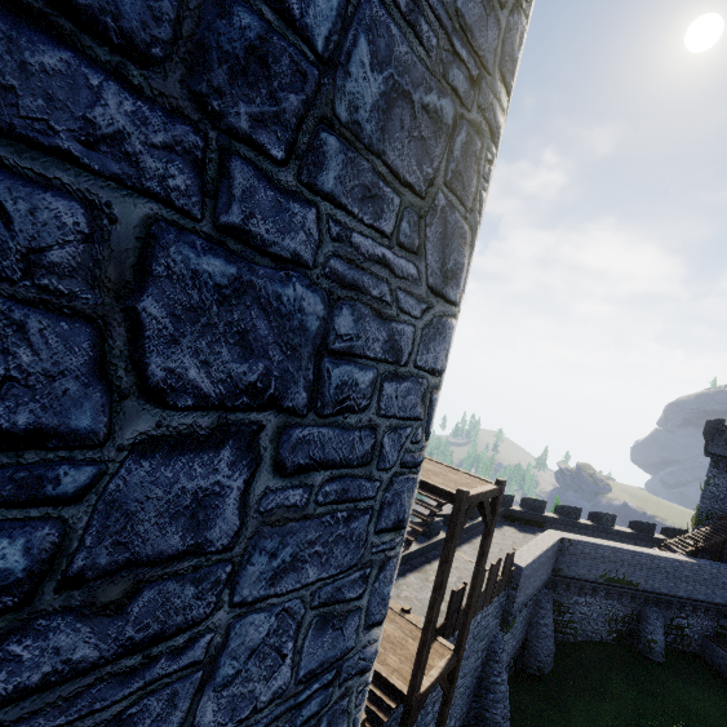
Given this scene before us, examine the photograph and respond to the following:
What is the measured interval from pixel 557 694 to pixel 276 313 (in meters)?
32.1

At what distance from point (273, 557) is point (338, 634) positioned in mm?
1284

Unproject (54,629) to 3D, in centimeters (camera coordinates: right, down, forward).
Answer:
(-127, 109, 167)

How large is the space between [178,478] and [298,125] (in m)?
1.85

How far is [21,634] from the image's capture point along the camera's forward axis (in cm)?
158

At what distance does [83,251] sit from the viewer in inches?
60.0

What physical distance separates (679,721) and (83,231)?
34166 millimetres

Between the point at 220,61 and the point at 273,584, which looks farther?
the point at 273,584

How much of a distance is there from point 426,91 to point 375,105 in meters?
0.59

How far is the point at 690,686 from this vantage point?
25.3 meters

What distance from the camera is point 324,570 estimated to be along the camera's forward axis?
2987 millimetres

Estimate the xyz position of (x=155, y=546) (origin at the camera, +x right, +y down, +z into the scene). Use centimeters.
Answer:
(-99, 87, 195)

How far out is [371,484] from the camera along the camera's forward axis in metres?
3.24

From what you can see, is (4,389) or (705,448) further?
(705,448)

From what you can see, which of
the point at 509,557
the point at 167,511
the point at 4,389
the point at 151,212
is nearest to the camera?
the point at 4,389

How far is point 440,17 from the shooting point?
2.84 meters

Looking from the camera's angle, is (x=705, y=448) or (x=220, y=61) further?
(x=705, y=448)

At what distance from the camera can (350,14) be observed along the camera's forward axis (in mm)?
2258

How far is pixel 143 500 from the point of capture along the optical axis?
1.86m

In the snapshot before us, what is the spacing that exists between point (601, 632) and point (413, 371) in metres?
35.0

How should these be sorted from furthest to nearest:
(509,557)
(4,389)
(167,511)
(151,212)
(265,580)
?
(509,557)
(265,580)
(167,511)
(151,212)
(4,389)

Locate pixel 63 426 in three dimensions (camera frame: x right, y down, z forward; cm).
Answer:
(-114, 24, 157)

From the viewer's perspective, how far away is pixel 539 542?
24.9 meters
